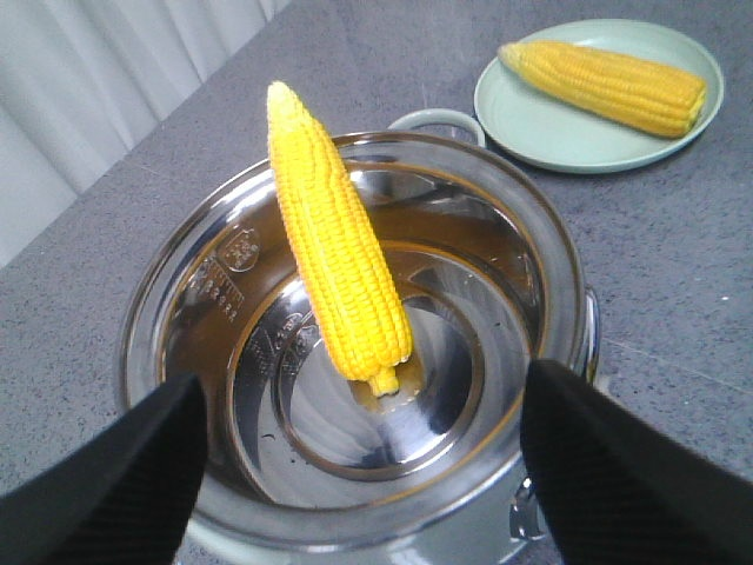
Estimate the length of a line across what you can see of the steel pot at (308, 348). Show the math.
Real size ≈ 23.2 cm
Edges: (119, 348), (595, 348)
Apparent size = 595 − 119 = 476 px
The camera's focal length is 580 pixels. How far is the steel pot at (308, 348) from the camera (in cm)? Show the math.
Distance from the camera = focal length × real size / apparent size = 580 × 23.2 / 476 = 28.3 cm
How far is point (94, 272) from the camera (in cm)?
54.5
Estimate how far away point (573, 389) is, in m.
0.100
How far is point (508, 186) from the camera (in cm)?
31.3
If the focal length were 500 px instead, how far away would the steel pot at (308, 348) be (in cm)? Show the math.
Distance from the camera = focal length × real size / apparent size = 500 × 23.2 / 476 = 24.4 cm
